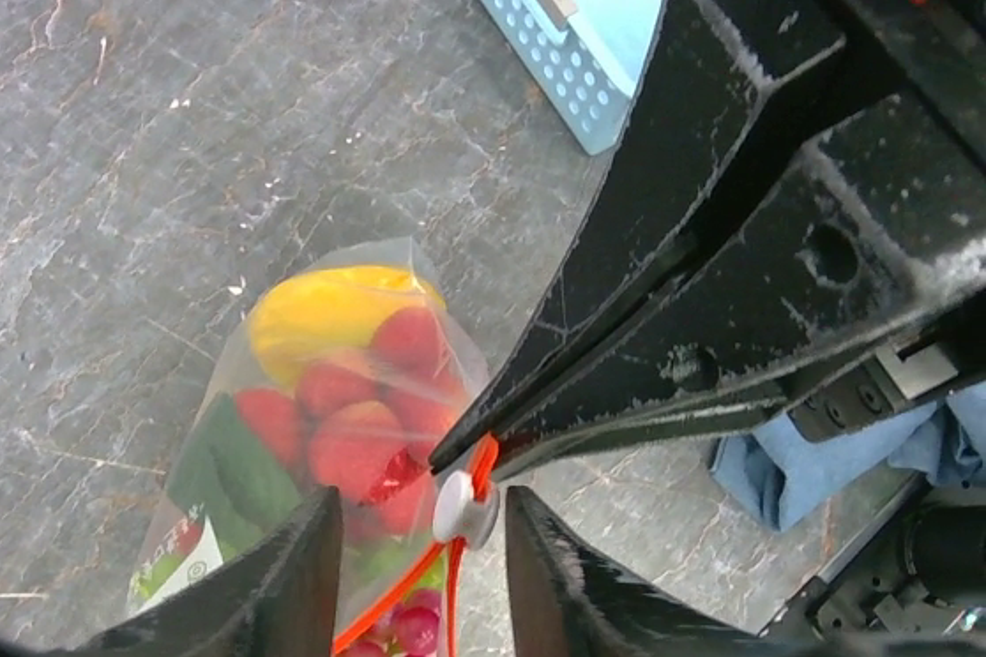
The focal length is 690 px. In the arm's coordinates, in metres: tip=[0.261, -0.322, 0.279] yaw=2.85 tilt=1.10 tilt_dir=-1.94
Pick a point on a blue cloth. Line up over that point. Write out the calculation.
Blue cloth: pixel (760, 467)
Spot straight below the gripper: (360, 542)
Error right in the image ~ 0.252 m
Error up in the image ~ 0.044 m
Image right, in the arm's axes = (cos(yaw), sin(yaw)) = (cos(2.85), sin(2.85)) = (-0.958, 0.287)
Image up, in the arm's axes = (-sin(yaw), cos(yaw)) = (-0.287, -0.958)
Move = error right * image right + error up * image up = 0.252 * (-0.958, 0.287) + 0.044 * (-0.287, -0.958) = (-0.254, 0.030) m
Target = tip + move = (0.261, -0.322) + (-0.254, 0.030) = (0.007, -0.292) m
Distance to move = sqrt((-0.254)**2 + 0.030**2) = 0.256 m
Already lined up (within 0.02 m)? 0.256 >= 0.02, so no
